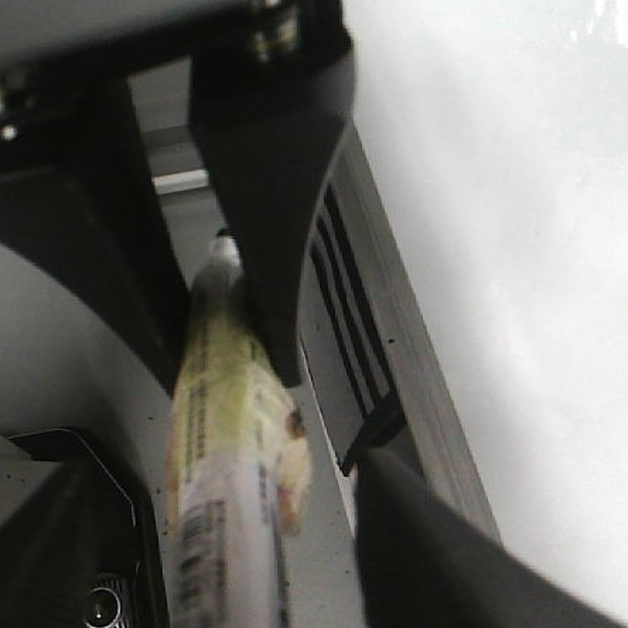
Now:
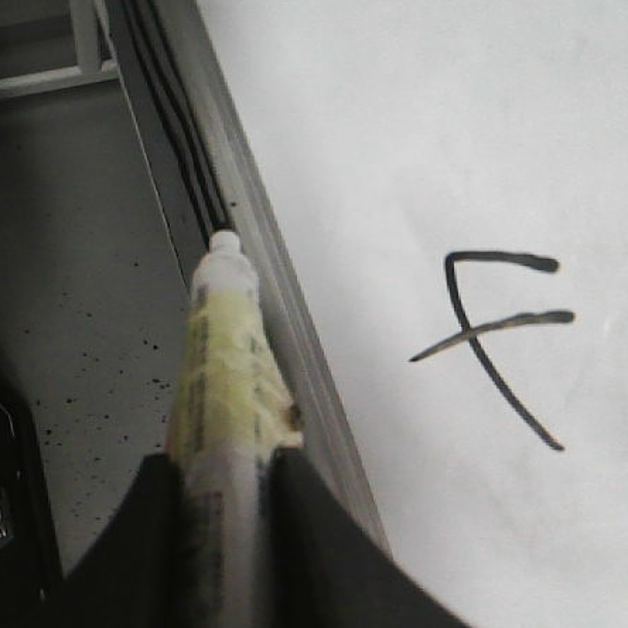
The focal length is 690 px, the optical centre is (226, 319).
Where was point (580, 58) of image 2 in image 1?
out of view
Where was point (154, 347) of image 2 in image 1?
hidden
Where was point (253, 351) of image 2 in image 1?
moved
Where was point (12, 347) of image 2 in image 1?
[136, 433]
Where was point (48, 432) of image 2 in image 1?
[167, 521]
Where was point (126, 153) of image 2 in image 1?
hidden
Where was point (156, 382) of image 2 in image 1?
hidden
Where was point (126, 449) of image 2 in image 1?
hidden
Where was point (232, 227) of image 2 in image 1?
[391, 359]
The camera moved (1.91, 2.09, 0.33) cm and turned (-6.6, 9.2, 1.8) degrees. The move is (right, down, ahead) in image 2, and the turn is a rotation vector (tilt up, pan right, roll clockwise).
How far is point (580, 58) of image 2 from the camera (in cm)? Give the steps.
In image 1: out of view, so can't triangulate
Estimated depth ≈ 20.7 cm
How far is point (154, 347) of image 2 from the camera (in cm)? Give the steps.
In image 1: hidden, so can't triangulate
Estimated depth ≈ 112.2 cm
